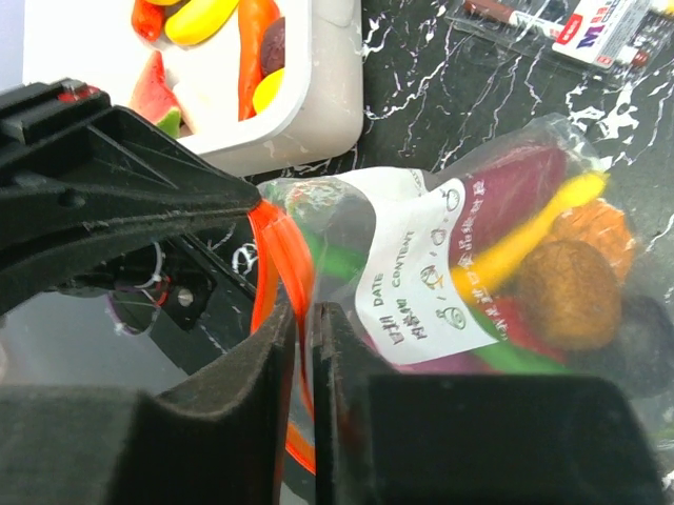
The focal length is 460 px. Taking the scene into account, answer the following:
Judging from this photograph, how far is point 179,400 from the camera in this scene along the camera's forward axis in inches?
1.55

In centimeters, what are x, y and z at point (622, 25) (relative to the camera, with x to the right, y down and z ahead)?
(19.2, -15.2, 30.8)

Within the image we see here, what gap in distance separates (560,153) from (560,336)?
13.7cm

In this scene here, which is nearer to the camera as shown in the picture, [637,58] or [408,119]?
[637,58]

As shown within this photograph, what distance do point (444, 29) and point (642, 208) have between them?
20.8cm

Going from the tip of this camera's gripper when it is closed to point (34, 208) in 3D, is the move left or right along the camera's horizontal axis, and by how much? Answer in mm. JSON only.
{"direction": "left", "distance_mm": 97}

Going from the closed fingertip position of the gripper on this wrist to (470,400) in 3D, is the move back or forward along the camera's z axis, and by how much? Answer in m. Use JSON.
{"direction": "back", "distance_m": 0.115}

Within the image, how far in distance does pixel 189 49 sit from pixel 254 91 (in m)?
0.158

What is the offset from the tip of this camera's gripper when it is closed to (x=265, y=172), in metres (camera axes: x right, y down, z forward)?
(-0.061, -0.100, 0.313)

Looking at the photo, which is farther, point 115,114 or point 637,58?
point 637,58

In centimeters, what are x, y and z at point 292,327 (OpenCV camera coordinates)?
(-1.3, 2.2, 13.2)

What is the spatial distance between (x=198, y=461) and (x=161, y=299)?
19.89 inches

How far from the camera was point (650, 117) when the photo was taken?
0.308m

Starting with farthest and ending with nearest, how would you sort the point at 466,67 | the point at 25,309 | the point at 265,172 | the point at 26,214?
1. the point at 25,309
2. the point at 265,172
3. the point at 466,67
4. the point at 26,214

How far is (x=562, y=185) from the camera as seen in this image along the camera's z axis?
303 millimetres

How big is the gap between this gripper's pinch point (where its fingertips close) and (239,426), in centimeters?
9.1

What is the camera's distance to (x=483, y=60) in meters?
0.364

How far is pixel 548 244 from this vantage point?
0.276m

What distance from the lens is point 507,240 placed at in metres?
0.278

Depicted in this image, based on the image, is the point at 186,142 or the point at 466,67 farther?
the point at 466,67

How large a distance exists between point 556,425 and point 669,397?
0.333 meters

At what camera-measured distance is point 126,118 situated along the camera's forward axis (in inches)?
8.32

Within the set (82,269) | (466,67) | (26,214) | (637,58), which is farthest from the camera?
(466,67)

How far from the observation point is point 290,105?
0.901 ft

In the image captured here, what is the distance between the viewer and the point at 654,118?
307 mm

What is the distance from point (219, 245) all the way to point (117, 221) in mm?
306

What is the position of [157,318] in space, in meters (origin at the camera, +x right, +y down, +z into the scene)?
(-0.211, 0.077, 0.529)
